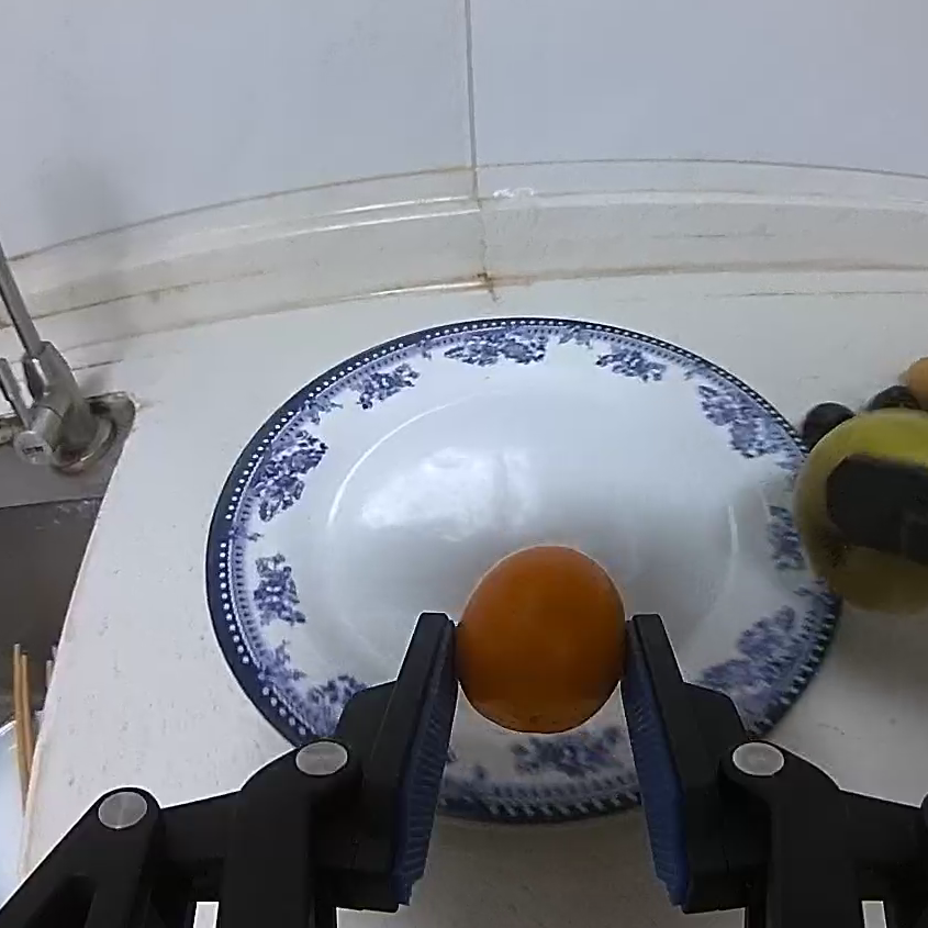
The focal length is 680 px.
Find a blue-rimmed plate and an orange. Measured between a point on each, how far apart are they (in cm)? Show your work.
Blue-rimmed plate: pixel (445, 451), depth ≈ 25.9 cm
Orange: pixel (543, 625), depth ≈ 10.9 cm
Difference in the image plane ≈ 4.8 cm
Depth difference = 25.9 − 10.9 = 15.0 cm
Straight-line distance = √(difference in the image plane² + depth difference²) = √(4.8² + 15.0²) = 15.7 cm
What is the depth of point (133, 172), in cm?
28.8
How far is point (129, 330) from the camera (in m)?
0.332
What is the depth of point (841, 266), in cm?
38.1
